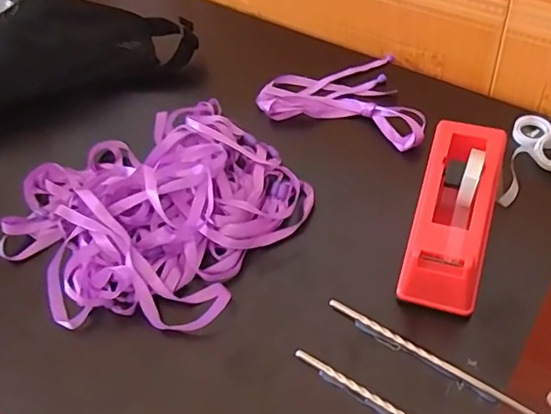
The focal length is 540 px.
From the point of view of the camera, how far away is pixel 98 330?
468 millimetres

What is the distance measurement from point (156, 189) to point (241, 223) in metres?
0.08

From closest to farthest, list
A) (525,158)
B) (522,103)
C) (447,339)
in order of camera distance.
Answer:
(447,339)
(525,158)
(522,103)

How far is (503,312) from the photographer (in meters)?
0.42

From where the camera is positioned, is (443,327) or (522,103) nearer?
(443,327)

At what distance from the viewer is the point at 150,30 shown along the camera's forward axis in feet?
2.19

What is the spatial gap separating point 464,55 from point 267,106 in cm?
22.7

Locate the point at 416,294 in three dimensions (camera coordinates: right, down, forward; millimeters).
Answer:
(110, 68, 406)

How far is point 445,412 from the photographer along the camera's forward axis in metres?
0.38

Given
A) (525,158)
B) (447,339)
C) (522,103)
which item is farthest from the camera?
(522,103)

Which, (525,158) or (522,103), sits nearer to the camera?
(525,158)

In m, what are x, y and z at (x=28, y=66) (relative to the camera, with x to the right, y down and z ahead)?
(-0.276, -0.160, 0.641)

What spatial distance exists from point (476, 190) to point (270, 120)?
262 millimetres

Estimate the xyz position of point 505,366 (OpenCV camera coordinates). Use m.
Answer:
(0.176, 0.122, 0.394)

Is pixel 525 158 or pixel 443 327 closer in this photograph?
pixel 443 327

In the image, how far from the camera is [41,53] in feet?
2.18

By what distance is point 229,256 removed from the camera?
474 mm

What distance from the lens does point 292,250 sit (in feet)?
1.59

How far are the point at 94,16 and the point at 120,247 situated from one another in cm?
35.9

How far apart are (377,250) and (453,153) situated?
107 millimetres

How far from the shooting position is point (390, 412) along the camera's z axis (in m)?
0.38

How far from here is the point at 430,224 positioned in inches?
16.08

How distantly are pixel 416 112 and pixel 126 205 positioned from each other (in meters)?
0.29
